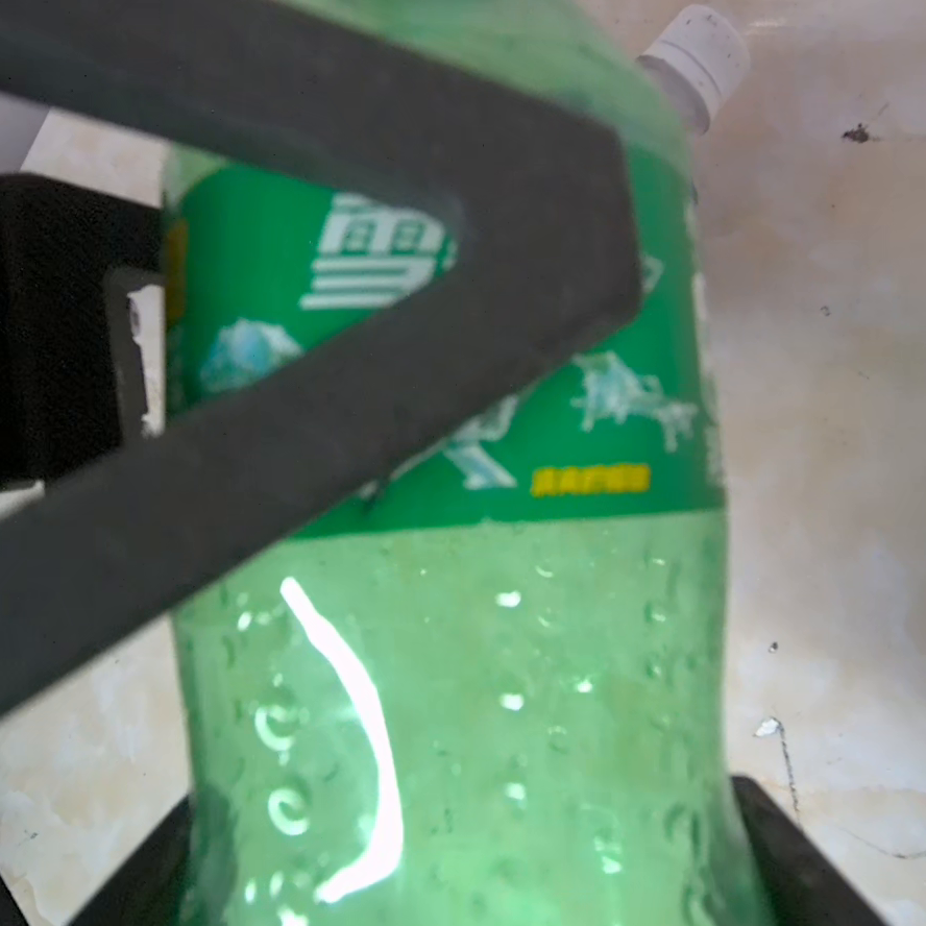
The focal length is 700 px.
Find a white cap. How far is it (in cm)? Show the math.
Pixel: (699, 48)
Opposite edges: (671, 25), (738, 87)
Apparent size = √((738 - 671)² + (87 - 25)²) = 91 px
Physical size ≈ 2.8 cm
Distance = focal length × physical size / apparent size = 700 × 2.8 / 91 = 21.5 cm
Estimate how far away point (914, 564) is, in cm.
19.6
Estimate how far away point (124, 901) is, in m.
0.072
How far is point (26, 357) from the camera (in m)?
0.105
